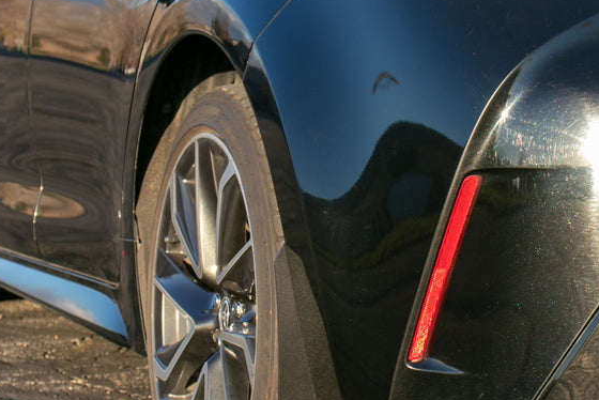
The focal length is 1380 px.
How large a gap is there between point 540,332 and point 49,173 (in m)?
1.81

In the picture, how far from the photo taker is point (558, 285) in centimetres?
197

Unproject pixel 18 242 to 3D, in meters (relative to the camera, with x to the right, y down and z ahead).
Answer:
(-0.78, 0.12, 3.88)

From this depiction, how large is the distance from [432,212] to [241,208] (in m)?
0.62

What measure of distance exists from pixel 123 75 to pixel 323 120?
921mm

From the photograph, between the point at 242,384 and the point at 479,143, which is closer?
the point at 479,143

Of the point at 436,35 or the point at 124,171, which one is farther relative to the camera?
the point at 124,171

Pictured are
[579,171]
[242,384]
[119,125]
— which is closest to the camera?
[579,171]

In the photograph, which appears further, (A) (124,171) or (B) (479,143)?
(A) (124,171)

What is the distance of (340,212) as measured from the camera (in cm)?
210

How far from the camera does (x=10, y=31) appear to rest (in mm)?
3737

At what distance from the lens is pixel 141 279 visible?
2.97 metres

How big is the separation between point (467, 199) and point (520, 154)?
0.32ft

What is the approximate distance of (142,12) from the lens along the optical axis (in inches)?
113

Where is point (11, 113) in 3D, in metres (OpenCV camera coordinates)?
(-0.77, -0.23, 3.74)

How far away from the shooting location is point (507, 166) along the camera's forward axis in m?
1.95

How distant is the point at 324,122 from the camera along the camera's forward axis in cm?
213

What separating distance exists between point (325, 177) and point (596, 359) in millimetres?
495

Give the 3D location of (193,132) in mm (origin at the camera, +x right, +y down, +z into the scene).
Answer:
(-203, -130, 2674)

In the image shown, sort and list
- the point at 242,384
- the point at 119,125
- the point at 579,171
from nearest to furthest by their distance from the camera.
1. the point at 579,171
2. the point at 242,384
3. the point at 119,125

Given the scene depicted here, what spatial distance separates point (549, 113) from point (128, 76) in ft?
3.96

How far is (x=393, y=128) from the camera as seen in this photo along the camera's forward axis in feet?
6.65

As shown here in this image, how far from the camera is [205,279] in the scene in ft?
8.84
